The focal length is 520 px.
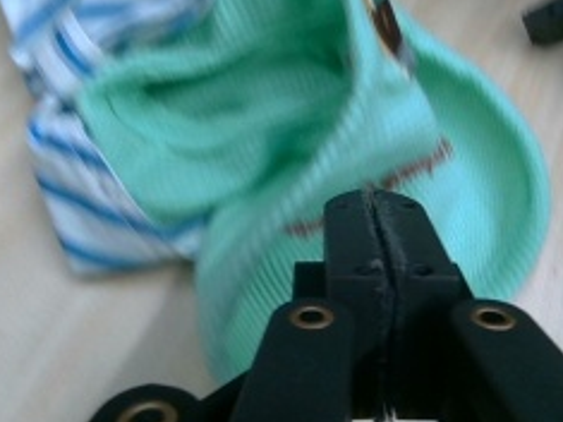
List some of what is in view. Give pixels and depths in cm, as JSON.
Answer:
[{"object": "green cloth", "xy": [295, 118], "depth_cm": 16.1}]

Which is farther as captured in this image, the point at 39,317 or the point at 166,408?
the point at 39,317

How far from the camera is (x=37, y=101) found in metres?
0.184

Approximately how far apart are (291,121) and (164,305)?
0.223 feet

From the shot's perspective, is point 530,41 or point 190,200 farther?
point 530,41

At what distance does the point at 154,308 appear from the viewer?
0.159 meters

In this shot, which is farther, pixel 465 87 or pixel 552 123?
pixel 552 123

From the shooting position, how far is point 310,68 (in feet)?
0.545

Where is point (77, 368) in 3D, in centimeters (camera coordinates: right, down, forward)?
(-5.6, 4.4, 15.0)

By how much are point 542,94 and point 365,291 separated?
0.186m

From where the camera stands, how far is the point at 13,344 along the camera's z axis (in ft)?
0.495

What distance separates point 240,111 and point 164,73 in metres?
0.026

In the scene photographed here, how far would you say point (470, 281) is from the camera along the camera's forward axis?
17.2cm

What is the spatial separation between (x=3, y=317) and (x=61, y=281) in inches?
0.68

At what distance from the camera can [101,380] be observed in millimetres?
149

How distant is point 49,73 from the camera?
0.166 meters

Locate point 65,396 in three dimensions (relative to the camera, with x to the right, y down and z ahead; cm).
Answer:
(-5.8, 5.0, 14.6)

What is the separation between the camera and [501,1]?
9.51 inches
